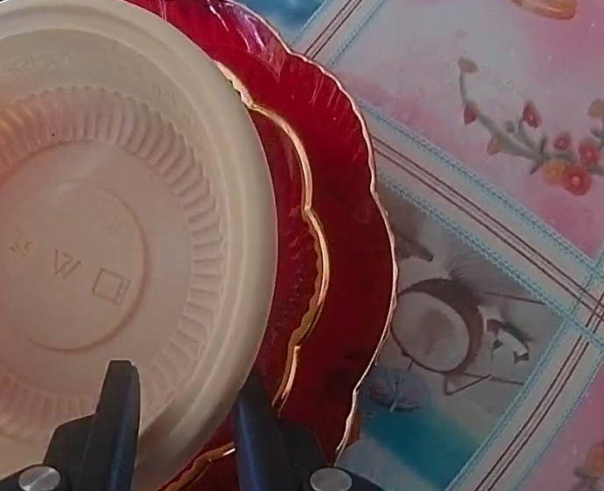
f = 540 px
(1) what is distance of the plate near 332,197 to the camera
(in cm) A rough figure will do.
Solution: 15
(2) what is distance of the tabletop near 494,41 to the camera
(in cm) A rough figure will do.
Solution: 20
(3) what is distance of point 457,448 to the camera
(in cm) A rough figure will do.
Solution: 16
(4) what is distance of point 325,412 to the camera
(in cm) A rough figure will do.
Solution: 12
(5) what is distance of point 560,349 to the camera
(in cm) A rough figure will do.
Solution: 16
(6) what is distance of point 578,386 to the camera
(in cm) A rough figure will do.
Solution: 16
(7) camera to point 366,351 distance pls
(in cm) A rough figure will do.
Solution: 13
